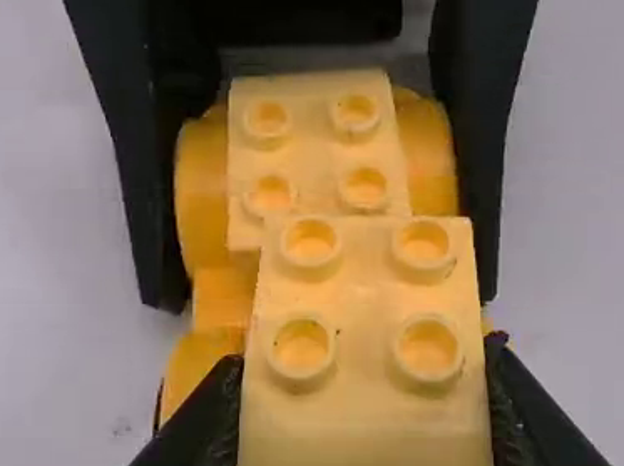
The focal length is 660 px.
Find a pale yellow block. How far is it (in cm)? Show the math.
Location: (315, 147)
Opposite edges: (228, 166), (401, 152)
Apparent size = sqrt((401 - 228)^2 + (166 - 152)^2) = 174 px
Real size ≈ 3.1 cm
Distance from the camera = focal length * real size / apparent size = 660 * 3.1 / 174 = 11.8 cm
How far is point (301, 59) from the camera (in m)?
0.185
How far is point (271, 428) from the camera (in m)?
0.079
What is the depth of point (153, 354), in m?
0.138
